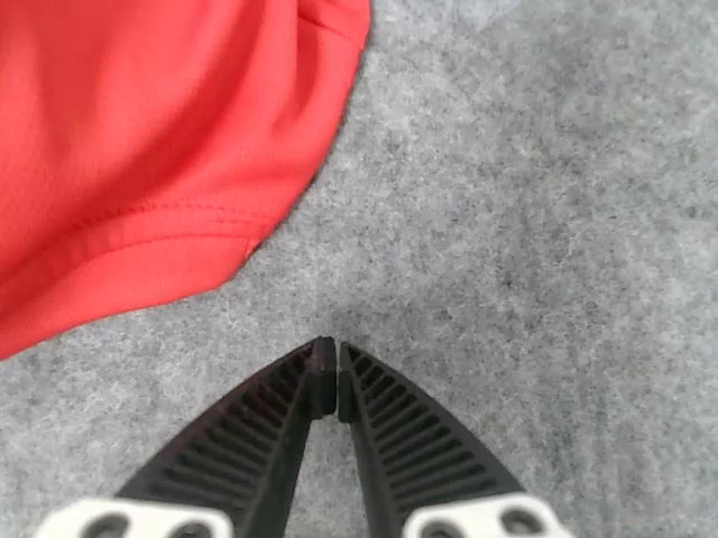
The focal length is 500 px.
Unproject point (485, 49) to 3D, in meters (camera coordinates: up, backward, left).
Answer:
(0.063, -0.146, -0.033)

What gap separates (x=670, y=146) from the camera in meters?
0.14

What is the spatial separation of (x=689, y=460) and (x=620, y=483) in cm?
2.0

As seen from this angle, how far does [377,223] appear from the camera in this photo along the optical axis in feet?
0.46

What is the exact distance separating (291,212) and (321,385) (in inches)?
2.01

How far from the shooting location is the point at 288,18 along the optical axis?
13.9 cm

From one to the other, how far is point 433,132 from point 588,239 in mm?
53

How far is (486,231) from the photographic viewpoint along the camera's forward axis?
0.462 ft

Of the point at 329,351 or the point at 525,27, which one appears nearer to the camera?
the point at 329,351

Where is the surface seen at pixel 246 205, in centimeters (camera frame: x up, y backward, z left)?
(1.7, -13.6, 3.3)

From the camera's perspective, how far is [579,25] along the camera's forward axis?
0.15m

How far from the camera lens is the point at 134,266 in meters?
0.13

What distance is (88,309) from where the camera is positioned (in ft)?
0.43

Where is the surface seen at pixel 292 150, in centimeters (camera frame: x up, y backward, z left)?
(3.2, -13.6, 2.1)

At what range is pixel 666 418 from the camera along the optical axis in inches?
5.37

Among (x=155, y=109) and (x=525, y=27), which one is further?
(x=525, y=27)

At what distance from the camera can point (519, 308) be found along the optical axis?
0.14 metres

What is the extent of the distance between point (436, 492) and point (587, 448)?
7.5cm

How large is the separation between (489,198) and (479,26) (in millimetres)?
51

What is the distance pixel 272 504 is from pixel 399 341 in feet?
0.20
